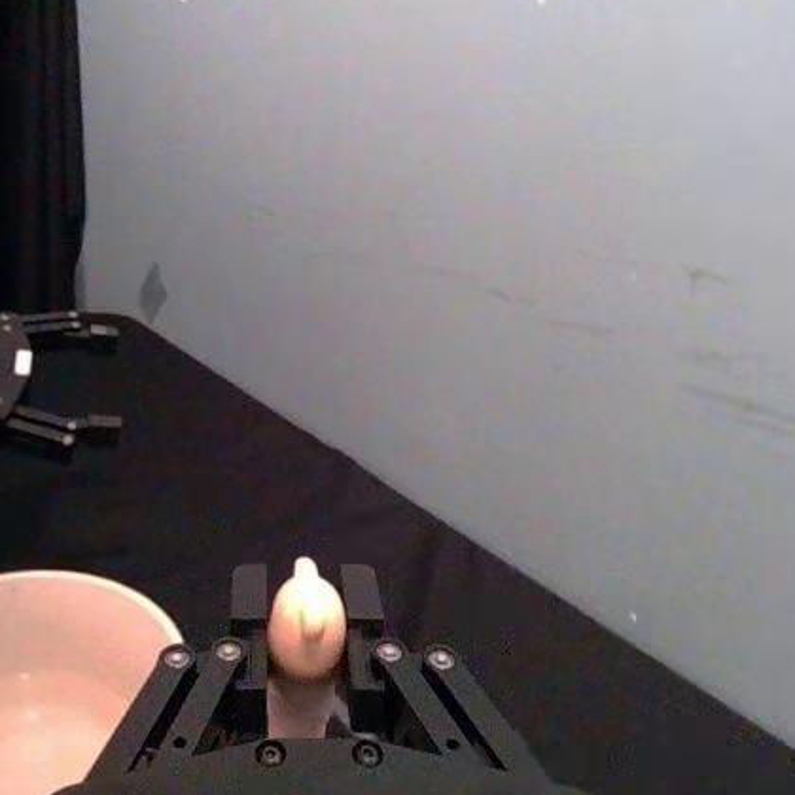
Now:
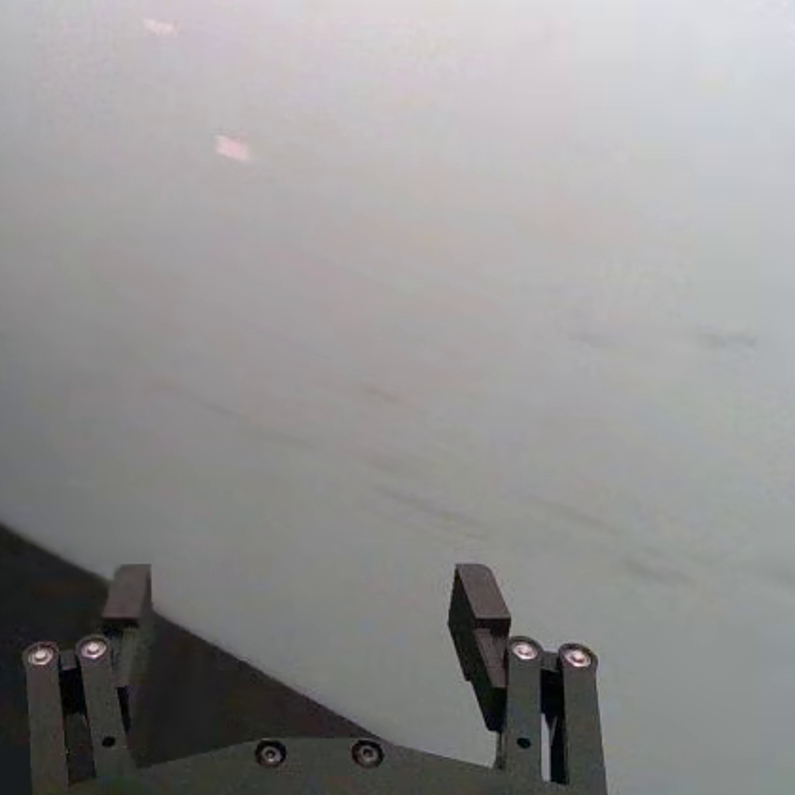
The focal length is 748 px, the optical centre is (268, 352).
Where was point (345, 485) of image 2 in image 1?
[640, 375]
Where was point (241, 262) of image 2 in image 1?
[535, 120]
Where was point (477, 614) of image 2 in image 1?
on the gripper
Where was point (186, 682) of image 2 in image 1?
[438, 562]
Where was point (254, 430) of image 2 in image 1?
[533, 310]
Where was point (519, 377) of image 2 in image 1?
out of view
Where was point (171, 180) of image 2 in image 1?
[458, 32]
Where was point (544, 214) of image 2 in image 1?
out of view
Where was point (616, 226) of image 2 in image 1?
out of view
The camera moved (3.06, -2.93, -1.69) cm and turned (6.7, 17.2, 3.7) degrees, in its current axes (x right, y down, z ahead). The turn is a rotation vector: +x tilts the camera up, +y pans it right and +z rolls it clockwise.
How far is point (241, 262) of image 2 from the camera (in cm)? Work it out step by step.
In image 1: (535, 120)
Lens distortion: small
Without the rotation = (535, 120) rotated by (-6.7, -17.2, -3.7) degrees = (285, 215)
Disparity in y = 215 - 262 = -47 px
Pixels from centre = 215 - 352 = -137 px
Depth = (focal length * move down - pixels from centre * move ahead) / disparity = (748 * (-2.93) - (-137) * (-1.69)) / (-47) = (-2191.64 - 231.53) / (-47) = -2423.17 / (-47) = 51.6 cm
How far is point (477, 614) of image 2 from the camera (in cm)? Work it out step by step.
In image 1: it moves with the camera, so can't triangulate
Depth ~ 14.8 cm
